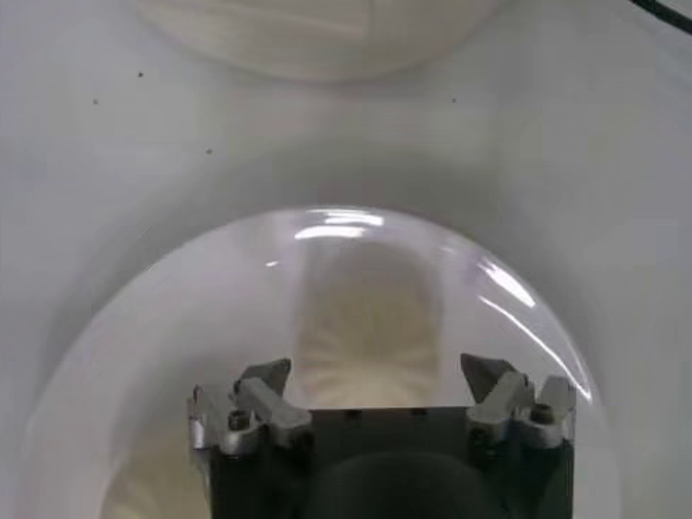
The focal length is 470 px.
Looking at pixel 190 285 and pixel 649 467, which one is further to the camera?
pixel 649 467

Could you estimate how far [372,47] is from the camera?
291 millimetres

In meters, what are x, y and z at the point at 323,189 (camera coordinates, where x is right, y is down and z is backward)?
(-0.013, -0.042, -0.285)

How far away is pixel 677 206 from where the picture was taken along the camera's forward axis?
0.998ft

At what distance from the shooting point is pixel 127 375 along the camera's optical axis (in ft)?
0.821

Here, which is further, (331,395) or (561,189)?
(561,189)

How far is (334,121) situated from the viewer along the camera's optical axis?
0.952 ft

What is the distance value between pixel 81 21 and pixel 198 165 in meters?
0.110

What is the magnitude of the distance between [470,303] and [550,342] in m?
0.053

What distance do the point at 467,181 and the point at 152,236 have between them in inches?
7.63

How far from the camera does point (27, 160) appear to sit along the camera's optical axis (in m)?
0.272

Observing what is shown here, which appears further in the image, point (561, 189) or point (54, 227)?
point (561, 189)

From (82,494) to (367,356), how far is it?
16.4 cm

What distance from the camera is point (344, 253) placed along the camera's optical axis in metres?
0.266

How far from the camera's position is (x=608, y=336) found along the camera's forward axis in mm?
292

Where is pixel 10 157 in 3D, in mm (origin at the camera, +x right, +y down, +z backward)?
(-191, -58, -271)

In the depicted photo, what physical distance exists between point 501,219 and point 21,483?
11.75 inches

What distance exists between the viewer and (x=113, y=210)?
273 mm

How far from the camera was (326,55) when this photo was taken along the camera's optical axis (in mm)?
288

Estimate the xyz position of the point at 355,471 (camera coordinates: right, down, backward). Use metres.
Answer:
(0.003, 0.061, -0.132)

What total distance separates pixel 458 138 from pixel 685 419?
0.236 metres
